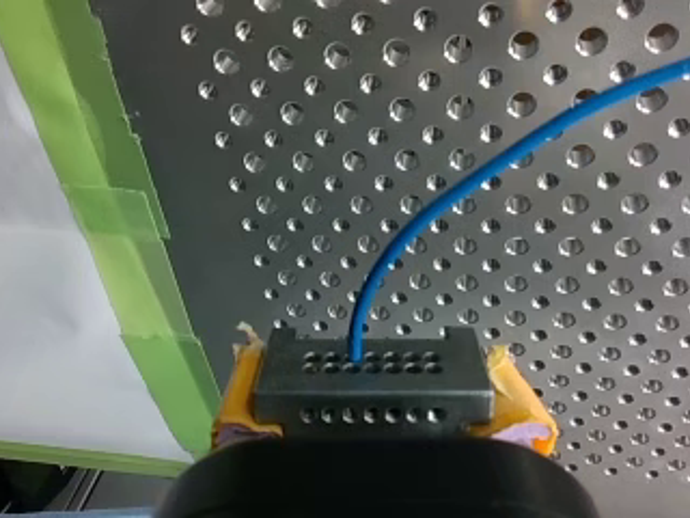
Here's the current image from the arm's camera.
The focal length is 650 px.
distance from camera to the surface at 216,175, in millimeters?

Close to 265 millimeters.

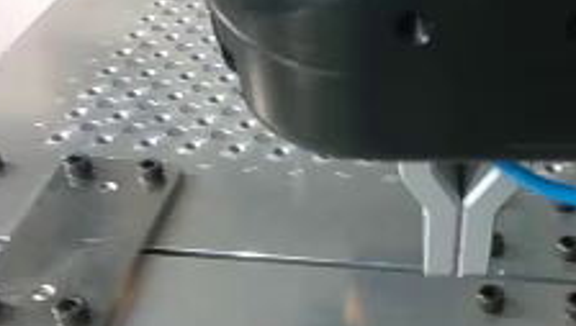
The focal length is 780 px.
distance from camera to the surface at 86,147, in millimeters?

Close to 364 millimeters.

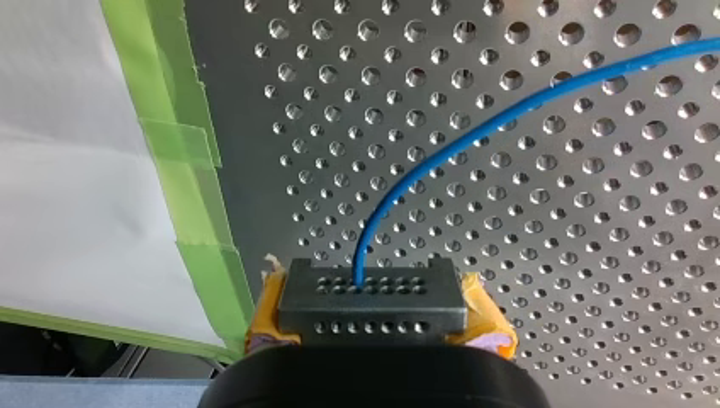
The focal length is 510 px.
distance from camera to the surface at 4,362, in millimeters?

Close to 785 millimeters.

